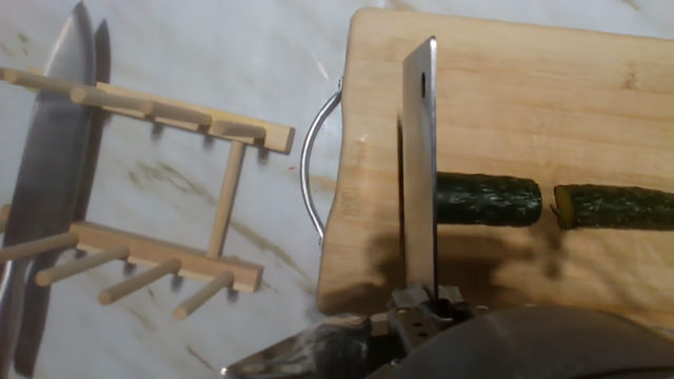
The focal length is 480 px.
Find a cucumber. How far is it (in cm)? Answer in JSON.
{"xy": [614, 207], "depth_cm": 32.3}
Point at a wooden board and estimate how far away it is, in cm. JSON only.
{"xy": [591, 116], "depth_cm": 34.7}
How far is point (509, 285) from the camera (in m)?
0.36
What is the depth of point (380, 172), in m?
0.36
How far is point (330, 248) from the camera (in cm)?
36.4
